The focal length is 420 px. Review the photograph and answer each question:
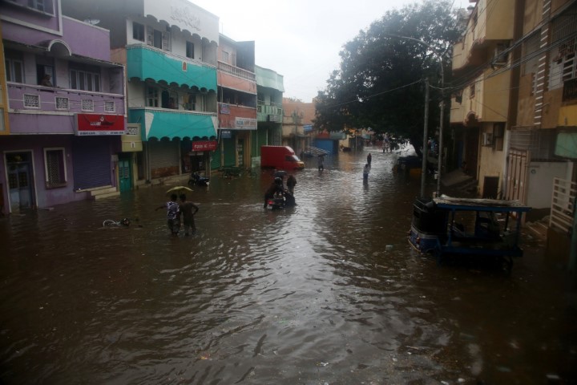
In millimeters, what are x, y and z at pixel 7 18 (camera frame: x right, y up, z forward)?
(-9834, 6075, 14859)

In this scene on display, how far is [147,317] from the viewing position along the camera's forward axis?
7.68 metres

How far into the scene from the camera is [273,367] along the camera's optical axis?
19.8 feet

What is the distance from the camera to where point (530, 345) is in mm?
6711

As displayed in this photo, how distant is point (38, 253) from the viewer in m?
11.7

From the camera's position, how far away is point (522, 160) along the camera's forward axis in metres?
15.2

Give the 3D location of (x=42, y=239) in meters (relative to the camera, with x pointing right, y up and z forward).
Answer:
(-7.59, -1.44, 13.08)

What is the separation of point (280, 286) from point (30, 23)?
1405 centimetres

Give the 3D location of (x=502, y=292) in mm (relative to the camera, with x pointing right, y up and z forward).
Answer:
(4570, -2127, 9047)

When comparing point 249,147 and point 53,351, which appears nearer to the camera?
point 53,351

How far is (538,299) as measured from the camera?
8664mm

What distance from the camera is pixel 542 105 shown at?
1325cm

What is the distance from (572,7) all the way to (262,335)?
12.0 metres

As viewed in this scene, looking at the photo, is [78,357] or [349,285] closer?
[78,357]

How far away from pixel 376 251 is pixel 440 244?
6.89ft

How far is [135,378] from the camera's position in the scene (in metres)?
5.73

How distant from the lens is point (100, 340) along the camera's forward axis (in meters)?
6.79

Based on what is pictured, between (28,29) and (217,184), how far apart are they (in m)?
14.2

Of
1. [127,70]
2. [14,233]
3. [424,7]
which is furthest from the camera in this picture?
[424,7]

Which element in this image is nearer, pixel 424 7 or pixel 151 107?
pixel 151 107

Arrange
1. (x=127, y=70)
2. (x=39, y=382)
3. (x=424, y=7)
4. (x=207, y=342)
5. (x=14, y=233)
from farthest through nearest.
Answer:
(x=424, y=7) > (x=127, y=70) > (x=14, y=233) > (x=207, y=342) > (x=39, y=382)

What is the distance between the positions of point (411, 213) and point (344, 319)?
11.3 metres

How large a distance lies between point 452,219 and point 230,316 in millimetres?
6094
